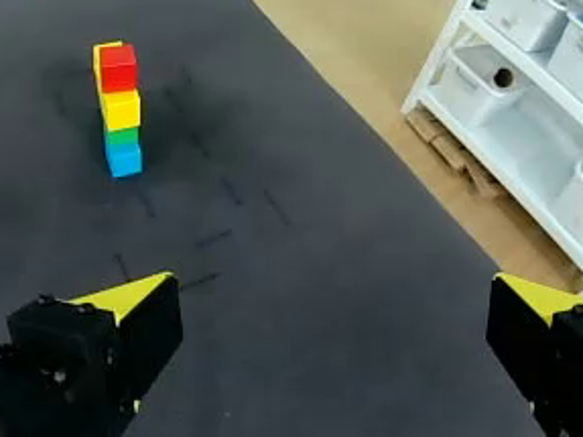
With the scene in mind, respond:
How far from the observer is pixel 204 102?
1.606ft

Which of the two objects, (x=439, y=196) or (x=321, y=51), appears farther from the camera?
(x=321, y=51)

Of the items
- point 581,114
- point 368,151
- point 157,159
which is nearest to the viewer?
point 157,159

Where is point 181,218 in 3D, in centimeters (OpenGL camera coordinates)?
(-10.2, -0.3, -39.4)

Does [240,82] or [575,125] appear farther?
[575,125]

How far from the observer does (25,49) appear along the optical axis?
45.9 cm

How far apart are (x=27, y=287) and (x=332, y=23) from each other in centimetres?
214.1

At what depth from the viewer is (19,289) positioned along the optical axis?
1.007ft

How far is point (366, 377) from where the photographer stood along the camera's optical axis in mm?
346

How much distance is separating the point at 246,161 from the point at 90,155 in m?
0.167

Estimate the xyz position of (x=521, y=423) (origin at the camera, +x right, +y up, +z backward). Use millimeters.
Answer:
(205, -209, -336)

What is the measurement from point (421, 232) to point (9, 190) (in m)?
0.427

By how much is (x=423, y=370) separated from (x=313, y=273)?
5.30 inches

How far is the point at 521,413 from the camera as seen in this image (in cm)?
34.3

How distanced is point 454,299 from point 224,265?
226 millimetres

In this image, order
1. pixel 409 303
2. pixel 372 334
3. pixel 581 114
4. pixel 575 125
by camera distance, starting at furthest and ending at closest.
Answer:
pixel 575 125, pixel 581 114, pixel 409 303, pixel 372 334

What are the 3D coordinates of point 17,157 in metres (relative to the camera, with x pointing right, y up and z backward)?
(-0.283, 0.046, -0.374)

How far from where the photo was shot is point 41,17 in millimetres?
503

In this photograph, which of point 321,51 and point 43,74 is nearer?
point 43,74

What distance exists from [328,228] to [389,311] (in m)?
0.103

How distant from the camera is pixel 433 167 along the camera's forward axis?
1.646m

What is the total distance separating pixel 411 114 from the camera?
1783 mm

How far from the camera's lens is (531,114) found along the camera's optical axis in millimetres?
1715
